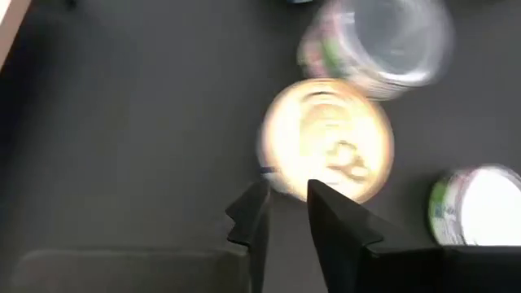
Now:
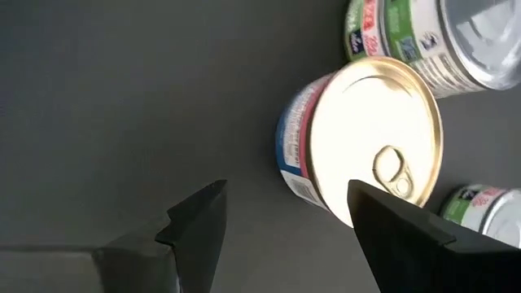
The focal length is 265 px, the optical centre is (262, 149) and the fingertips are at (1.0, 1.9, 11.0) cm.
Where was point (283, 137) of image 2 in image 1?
[260, 145]
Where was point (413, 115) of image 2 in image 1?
[354, 115]
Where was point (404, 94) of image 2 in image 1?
[345, 103]
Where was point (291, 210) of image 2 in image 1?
[281, 207]
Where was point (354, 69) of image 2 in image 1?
[297, 91]
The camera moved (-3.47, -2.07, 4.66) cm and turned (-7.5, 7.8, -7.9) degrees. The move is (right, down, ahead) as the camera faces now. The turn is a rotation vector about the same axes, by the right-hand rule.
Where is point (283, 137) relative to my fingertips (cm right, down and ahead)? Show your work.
Match in image 1: (260, 145)
Lens distortion: small
Without the rotation = (260, 145) rotated by (7.5, -7.8, 7.9) degrees = (227, 107)
Parallax in x = 227 - 283 = -56 px
Pixels from centre = 227 - 262 = -35 px
Depth = (focal length * move right - pixels from centre * move ahead) / parallax = (265 * (-3.47) - (-35) * 4.66) / (-56) = (-919.55 - (-163.1)) / (-56) = -756.45 / (-56) = 13.5 cm
Right of the camera = (x - centre x) * depth / focal length = (283 - 262) * 13.5 / 265 = 1.1 cm
Down from the camera = (y - centre y) * depth / focal length = (137 - 149) * 13.5 / 265 = -0.6 cm
Offset = (right, down, depth) - fingertips = (1.1, -0.6, 13.5) - (1.0, 1.9, 11.0) = (0.1, -2.5, 2.5) cm
Between the fingers? no
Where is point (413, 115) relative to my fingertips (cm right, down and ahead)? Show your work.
Match in image 1: (354, 115)
Lens distortion: small
Without the rotation = (354, 115) rotated by (7.5, -7.8, 7.9) degrees = (323, 91)
Parallax in x = 323 - 413 = -90 px
Pixels from centre = 323 - 262 = 61 px
Depth = (focal length * move right - pixels from centre * move ahead) / parallax = (265 * (-3.47) - 61 * 4.66) / (-90) = (-919.55 - 284.26) / (-90) = -1203.81 / (-90) = 13.4 cm
Right of the camera = (x - centre x) * depth / focal length = (413 - 262) * 13.4 / 265 = 7.6 cm
Down from the camera = (y - centre y) * depth / focal length = (115 - 149) * 13.4 / 265 = -1.7 cm
Offset = (right, down, depth) - fingertips = (7.6, -1.7, 13.4) - (1.0, 1.9, 11.0) = (6.6, -3.6, 2.4) cm
Between the fingers? no
